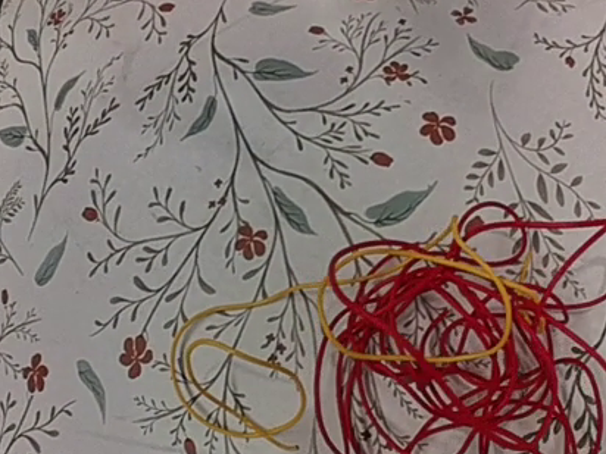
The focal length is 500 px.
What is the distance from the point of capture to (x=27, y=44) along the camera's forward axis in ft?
0.999

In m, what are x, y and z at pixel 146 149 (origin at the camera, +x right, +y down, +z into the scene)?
(-0.080, -0.040, 0.246)

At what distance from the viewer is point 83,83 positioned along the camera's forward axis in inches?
10.80

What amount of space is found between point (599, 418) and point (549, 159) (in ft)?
0.362

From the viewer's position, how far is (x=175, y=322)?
21.3 cm

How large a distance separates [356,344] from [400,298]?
24mm

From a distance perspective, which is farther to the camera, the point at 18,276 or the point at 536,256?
the point at 18,276

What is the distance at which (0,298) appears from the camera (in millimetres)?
241

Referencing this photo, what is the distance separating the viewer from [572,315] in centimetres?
17.5

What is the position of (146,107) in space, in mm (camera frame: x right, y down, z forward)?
(-84, -64, 255)

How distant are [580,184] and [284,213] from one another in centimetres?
12.9

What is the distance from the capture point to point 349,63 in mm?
234

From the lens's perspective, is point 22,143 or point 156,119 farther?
point 22,143

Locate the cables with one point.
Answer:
[489, 341]

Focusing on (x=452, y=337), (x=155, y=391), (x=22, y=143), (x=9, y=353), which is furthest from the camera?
(x=22, y=143)

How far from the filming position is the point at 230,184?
228mm

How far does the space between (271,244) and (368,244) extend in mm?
42

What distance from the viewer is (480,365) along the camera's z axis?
0.178m
